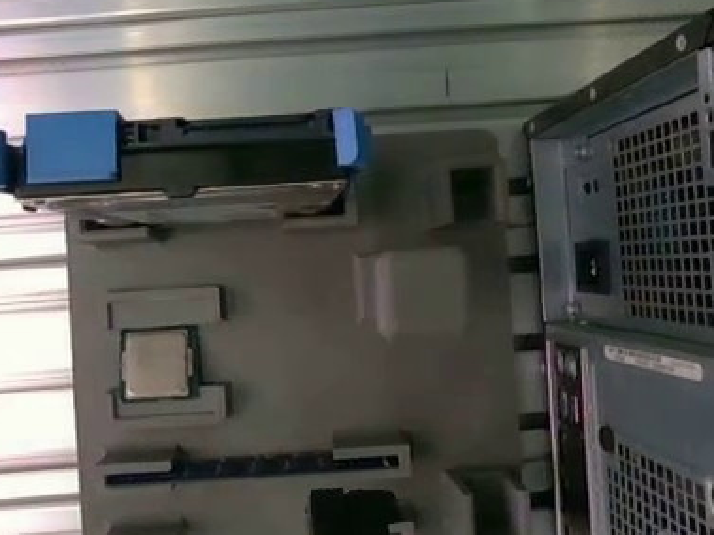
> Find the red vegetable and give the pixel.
Not found.
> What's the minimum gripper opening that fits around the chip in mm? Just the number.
36
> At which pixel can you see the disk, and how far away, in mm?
(x=179, y=162), 224 mm
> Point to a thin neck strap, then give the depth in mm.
Not in frame.
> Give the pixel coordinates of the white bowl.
Can't see any white bowl.
